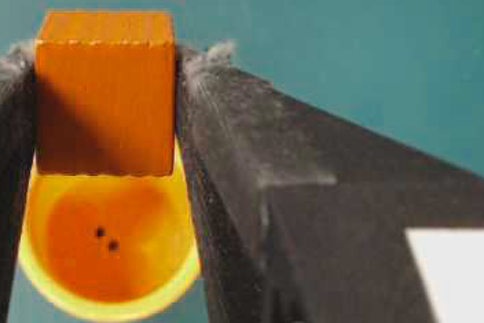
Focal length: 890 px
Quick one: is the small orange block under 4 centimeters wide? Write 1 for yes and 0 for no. 1
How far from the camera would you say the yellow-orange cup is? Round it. 32 centimeters
